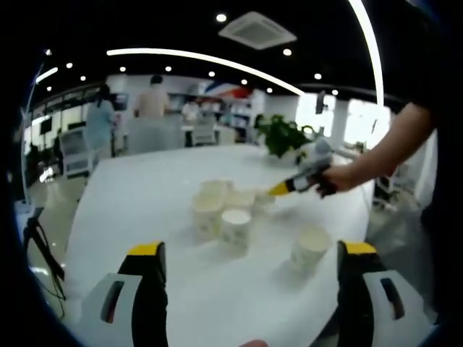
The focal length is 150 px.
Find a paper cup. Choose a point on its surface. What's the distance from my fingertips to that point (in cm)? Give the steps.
Where the fingertips would meet: at (243, 237), depth ≈ 12.4 cm
Paper cup: at (235, 228), depth ≈ 25.5 cm
Forward = object depth - fingertip depth = 25.5 - 12.4 = 13.1 cm
Right of the fingertips ≈ -1.7 cm
Down from the fingertips ≈ 3.6 cm
Distance = √(forward² + right² + down²) = √(13.1² + (-1.7)² + 3.6²) = 13.7 cm
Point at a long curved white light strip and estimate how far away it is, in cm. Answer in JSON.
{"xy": [201, 58], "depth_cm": 270.9}
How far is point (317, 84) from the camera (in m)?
3.897
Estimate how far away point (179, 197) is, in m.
0.453
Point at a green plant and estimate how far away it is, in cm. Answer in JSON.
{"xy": [283, 136], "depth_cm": 81.7}
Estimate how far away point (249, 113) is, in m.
5.975
